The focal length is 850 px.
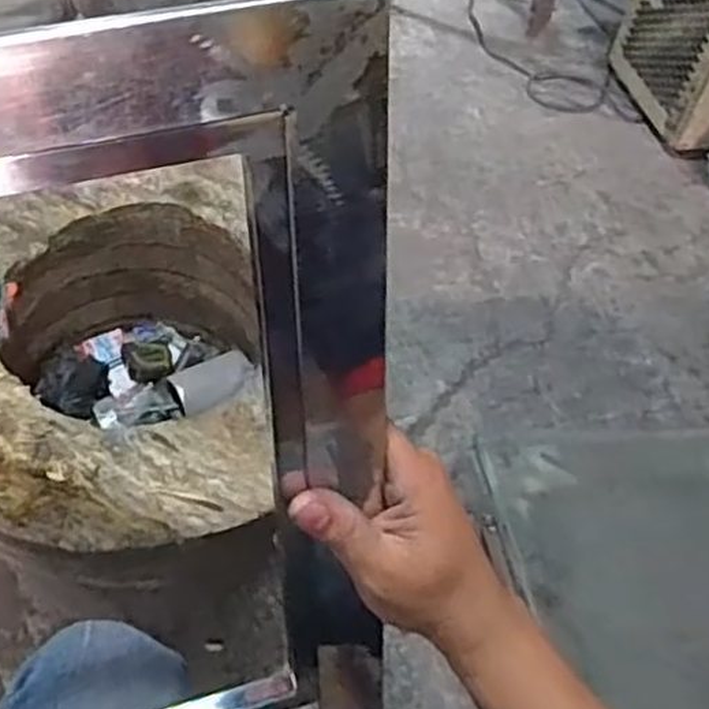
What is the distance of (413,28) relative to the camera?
199.0 cm

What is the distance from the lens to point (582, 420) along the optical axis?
1.412 meters

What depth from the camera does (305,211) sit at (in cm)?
32.2

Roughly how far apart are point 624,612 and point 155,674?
0.597 meters

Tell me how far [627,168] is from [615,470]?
914 mm

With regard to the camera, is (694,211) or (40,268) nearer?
(40,268)

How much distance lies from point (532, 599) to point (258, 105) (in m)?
0.791

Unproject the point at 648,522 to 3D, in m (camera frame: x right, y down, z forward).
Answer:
(0.323, 0.177, 1.046)

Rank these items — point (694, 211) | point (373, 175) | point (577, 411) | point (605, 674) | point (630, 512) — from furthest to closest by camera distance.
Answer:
point (694, 211), point (577, 411), point (630, 512), point (605, 674), point (373, 175)

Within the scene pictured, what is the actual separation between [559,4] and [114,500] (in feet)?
6.387

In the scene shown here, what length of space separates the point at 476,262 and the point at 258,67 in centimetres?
132.7

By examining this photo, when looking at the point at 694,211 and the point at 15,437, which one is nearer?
the point at 15,437

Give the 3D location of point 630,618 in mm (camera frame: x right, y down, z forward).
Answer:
(277, 259, 973)

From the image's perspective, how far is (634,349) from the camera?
150.9 cm

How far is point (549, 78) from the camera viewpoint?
1934 mm

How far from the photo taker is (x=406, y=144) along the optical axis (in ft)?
5.652

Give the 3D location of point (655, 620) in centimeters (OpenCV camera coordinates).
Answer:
(30.2, 26.1, 97.4)

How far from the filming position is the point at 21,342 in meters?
1.019

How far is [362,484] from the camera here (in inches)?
16.96

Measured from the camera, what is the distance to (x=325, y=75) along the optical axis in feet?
0.947

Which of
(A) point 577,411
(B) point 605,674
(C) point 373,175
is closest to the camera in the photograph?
(C) point 373,175

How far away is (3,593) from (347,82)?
0.984 m
